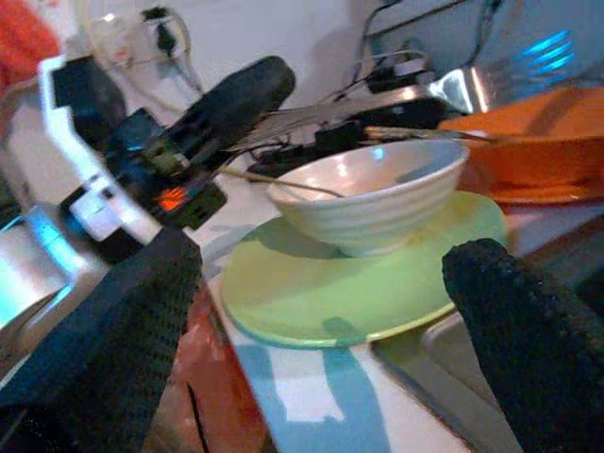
Which one is farther, camera-wise: the smooth green plate at pixel (349, 283) or the spot at (385, 349)?
the smooth green plate at pixel (349, 283)
In terms of distance from the camera, does the spot at (54, 125) exceed the spot at (85, 24)?
nope
How far off is the spot at (85, 24) from the smooth green plate at pixel (349, 283)? Roughly is fine.
approx. 67 cm
The spot at (17, 249) — depth? Roughly is fine.
approx. 17 cm
quick check: the spot at (211, 273) or the spot at (209, 177) closer to cam?
the spot at (209, 177)
How far does the spot at (211, 273) sit from the spot at (385, 349)? Roughly is fine.
approx. 20 cm
What's the z-distance of the spot at (17, 70) from the camera? Roughly is fine.
approx. 58 cm
